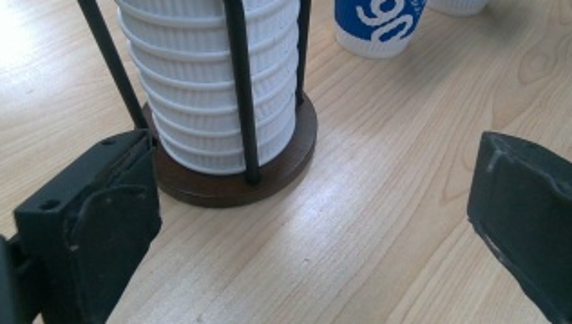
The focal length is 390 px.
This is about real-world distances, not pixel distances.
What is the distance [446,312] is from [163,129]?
0.532 feet

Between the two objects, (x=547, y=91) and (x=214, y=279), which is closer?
(x=214, y=279)

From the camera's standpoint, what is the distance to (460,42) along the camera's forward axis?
314 mm

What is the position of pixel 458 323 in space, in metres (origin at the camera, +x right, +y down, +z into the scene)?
(0.079, 0.073, 0.177)

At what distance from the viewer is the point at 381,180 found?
0.742 ft

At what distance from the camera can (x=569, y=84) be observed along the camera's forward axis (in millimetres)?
286

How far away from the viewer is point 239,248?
197 millimetres

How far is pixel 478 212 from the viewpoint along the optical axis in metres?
0.099

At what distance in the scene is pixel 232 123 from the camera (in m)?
0.182

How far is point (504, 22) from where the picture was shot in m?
0.333

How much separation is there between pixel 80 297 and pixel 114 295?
0.037ft

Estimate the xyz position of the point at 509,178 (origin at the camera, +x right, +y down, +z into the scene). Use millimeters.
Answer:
(50, 4, 87)

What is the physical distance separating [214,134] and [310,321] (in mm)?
96

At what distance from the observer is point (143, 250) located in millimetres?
93

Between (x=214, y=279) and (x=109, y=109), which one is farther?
(x=109, y=109)

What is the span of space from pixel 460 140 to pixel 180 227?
7.00 inches

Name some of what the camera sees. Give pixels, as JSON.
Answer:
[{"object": "wire cup holder", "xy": [252, 165]}]

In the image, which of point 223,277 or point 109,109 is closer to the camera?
point 223,277
